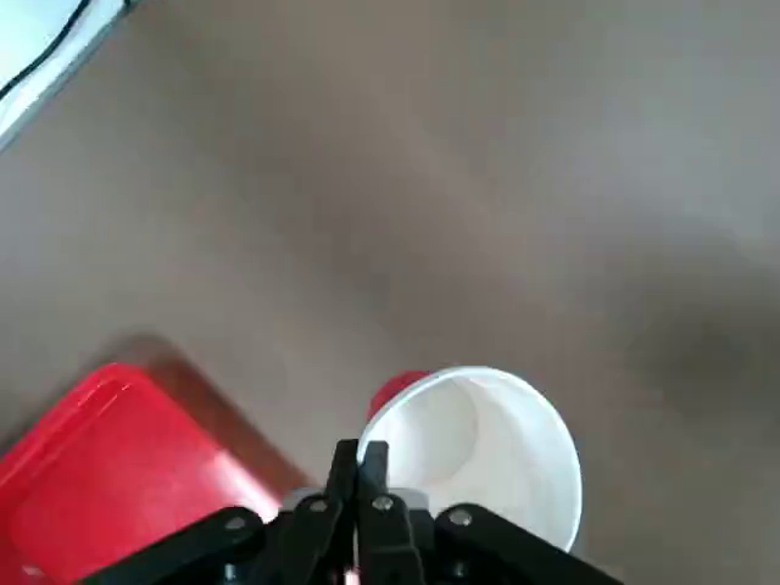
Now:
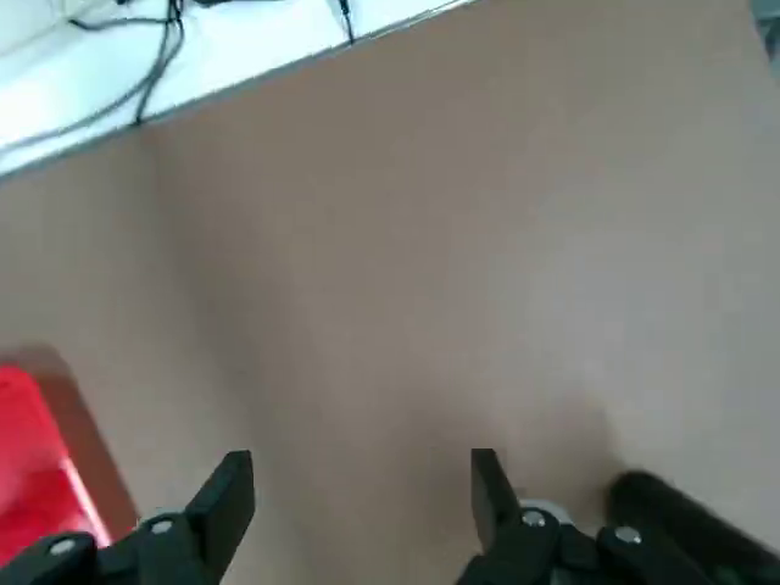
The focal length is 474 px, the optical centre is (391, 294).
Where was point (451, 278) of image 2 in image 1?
[633, 45]
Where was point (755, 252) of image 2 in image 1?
out of view
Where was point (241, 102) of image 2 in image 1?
out of view
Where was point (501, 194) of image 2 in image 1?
out of view
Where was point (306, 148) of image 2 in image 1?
out of view
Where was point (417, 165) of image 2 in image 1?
out of view
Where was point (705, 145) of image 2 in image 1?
out of view
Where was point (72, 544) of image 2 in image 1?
on the gripper
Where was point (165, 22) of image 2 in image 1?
out of view
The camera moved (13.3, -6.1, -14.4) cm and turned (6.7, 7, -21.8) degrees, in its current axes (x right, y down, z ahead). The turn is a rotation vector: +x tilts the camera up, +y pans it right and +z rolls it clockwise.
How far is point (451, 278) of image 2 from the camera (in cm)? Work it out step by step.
Match in image 1: (633, 45)
Lens distortion: small
Without the rotation = (633, 45) rotated by (-6.7, -7, 21.8) degrees = (614, 208)
Shift in x = 614 - 451 = 163 px
Pixels from centre = 614 - 391 = 223 px
Depth = (focal length * move right - pixels from centre * move ahead) / shift = (474 * 13.3 - 223 * (-14.4)) / 163 = (6304.2 - (-3211.2)) / 163 = 9515.4 / 163 = 58.4 cm
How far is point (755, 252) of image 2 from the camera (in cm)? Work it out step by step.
Match in image 1: out of view, so can't triangulate
Depth ~ 59.7 cm
